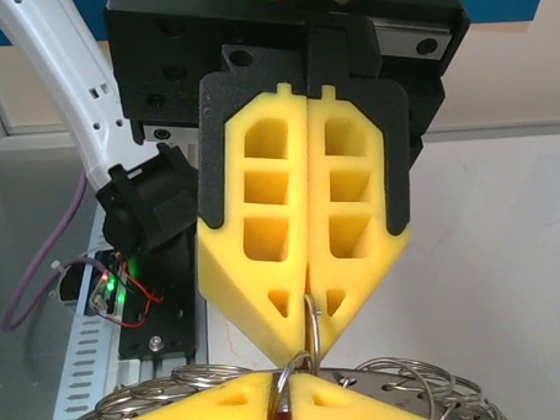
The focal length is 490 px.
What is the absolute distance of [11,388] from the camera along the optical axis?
0.409 m

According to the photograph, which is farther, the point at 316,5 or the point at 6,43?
the point at 6,43

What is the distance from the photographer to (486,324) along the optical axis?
467 millimetres

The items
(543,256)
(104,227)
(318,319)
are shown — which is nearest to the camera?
(318,319)

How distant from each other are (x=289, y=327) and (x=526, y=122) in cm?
84.6

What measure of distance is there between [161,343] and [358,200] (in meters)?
0.359

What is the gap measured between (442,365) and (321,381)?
392 millimetres

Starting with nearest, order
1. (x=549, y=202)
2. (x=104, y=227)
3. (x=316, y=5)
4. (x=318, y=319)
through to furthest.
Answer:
(x=318, y=319) < (x=316, y=5) < (x=104, y=227) < (x=549, y=202)

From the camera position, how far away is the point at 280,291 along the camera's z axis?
107mm

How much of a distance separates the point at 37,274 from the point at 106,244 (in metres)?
0.076

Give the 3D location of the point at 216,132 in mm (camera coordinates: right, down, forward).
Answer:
(-15, -18, 113)

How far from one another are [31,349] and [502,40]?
2.414 ft

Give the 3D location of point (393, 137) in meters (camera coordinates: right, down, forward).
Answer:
(0.028, -0.018, 0.121)

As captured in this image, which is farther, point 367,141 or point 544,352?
point 544,352

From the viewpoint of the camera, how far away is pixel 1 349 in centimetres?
43.6

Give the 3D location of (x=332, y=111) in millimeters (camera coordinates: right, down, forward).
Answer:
(13, -24, 120)

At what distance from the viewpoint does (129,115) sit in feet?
0.489

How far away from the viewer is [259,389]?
0.266 ft

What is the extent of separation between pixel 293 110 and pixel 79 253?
0.475m

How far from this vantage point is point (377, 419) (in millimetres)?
71

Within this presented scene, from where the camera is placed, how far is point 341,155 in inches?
4.65

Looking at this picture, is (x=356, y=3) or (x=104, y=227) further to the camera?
(x=104, y=227)

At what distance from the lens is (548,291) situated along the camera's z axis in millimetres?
499
